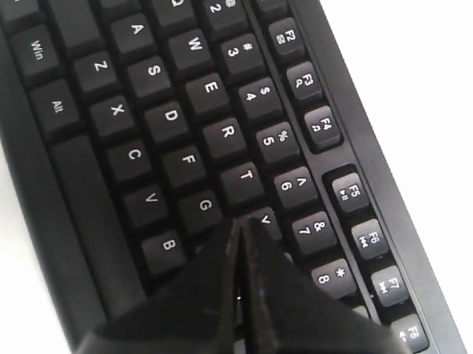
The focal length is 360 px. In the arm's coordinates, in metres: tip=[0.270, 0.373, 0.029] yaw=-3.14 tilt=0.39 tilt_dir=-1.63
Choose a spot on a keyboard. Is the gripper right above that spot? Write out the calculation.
Keyboard: at (160, 118)
Where the gripper would land: (236, 249)
Gap right in the picture ≈ -0.032 m
Gap up in the picture ≈ 0.051 m
Picture right, in the arm's axes = (cos(yaw), sin(yaw)) = (cos(-3.14), sin(-3.14)) = (-1.000, -0.002)
Picture up, in the arm's axes = (-sin(yaw), cos(yaw)) = (0.002, -1.000)
Move = gap right · picture right + gap up · picture up = -0.032 · (-1.000, -0.002) + 0.051 · (0.002, -1.000) = (0.032, -0.051) m
New position = tip + move = (0.270, 0.373) + (0.032, -0.051) = (0.302, 0.322) m
Length of the move = √(0.032² + (-0.051)²) = 0.060 m
Lined up (within 0.02 m)? 0.060 ≥ 0.02, so no
